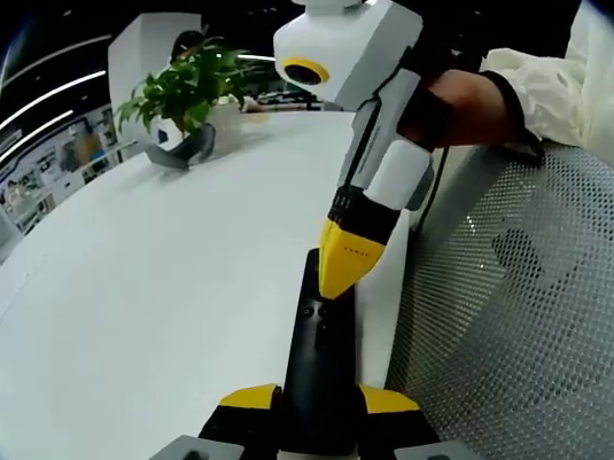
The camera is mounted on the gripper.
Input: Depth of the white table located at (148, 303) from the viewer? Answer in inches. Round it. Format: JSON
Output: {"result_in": 7}
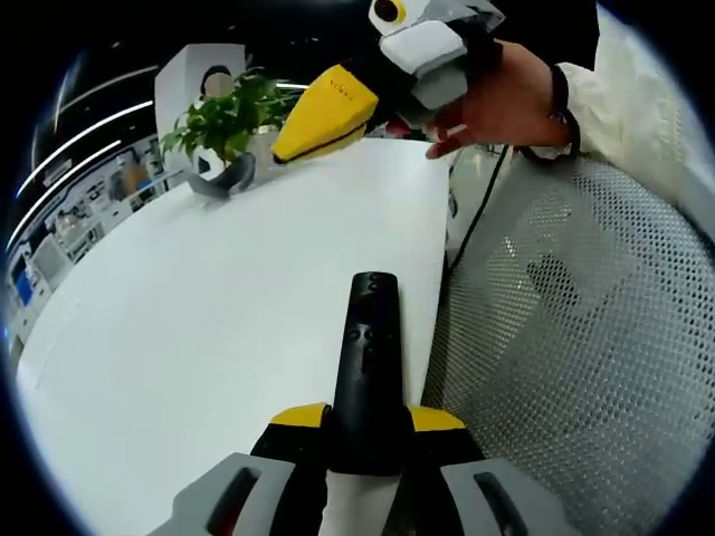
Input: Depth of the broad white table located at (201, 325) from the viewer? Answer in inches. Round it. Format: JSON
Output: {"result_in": 7}
